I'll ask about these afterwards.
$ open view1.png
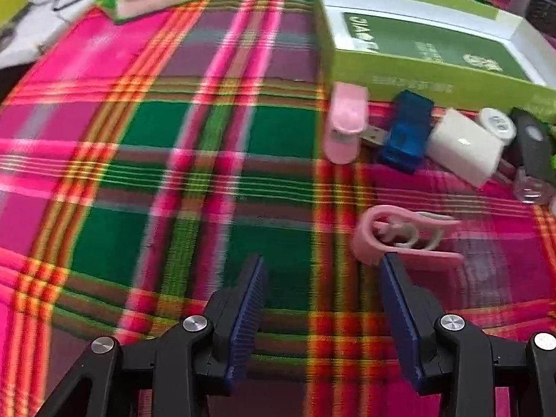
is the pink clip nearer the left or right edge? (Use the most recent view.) right
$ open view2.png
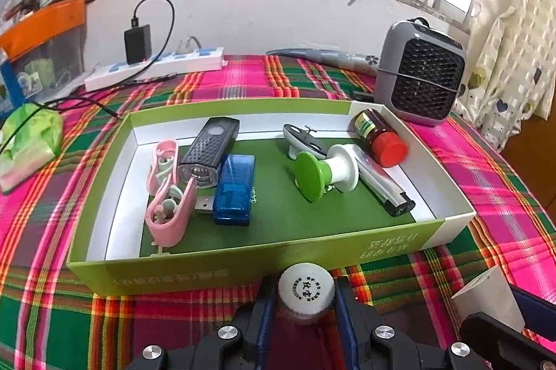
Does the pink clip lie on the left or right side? left
